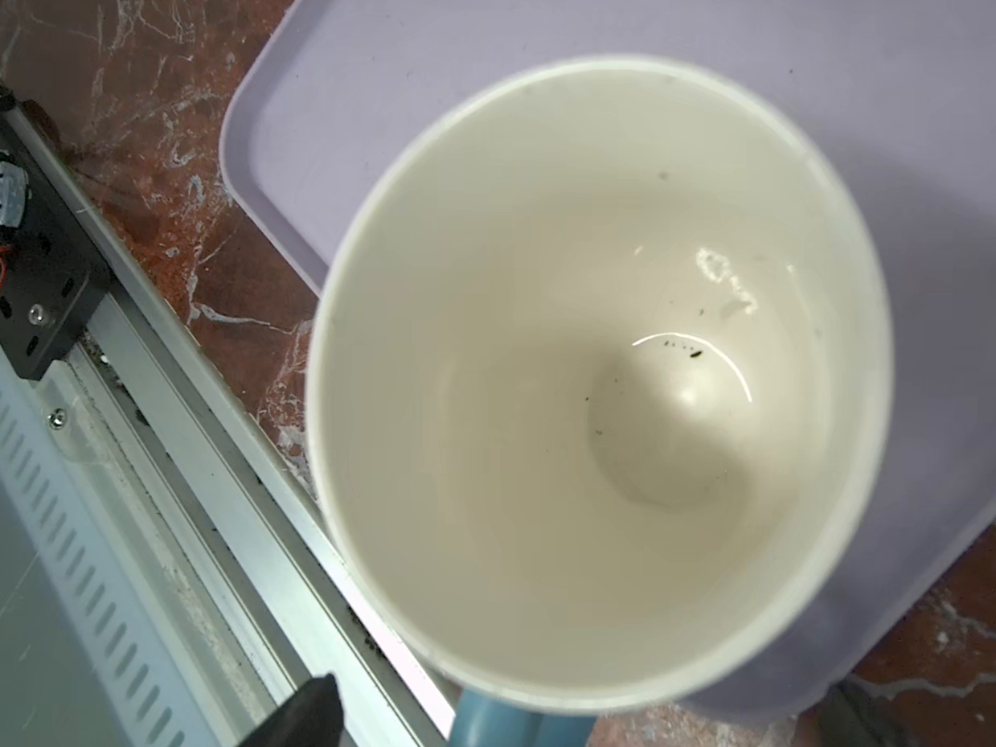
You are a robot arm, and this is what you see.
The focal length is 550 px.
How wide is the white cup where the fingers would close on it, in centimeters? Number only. 8.1
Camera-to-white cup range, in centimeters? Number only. 16.0
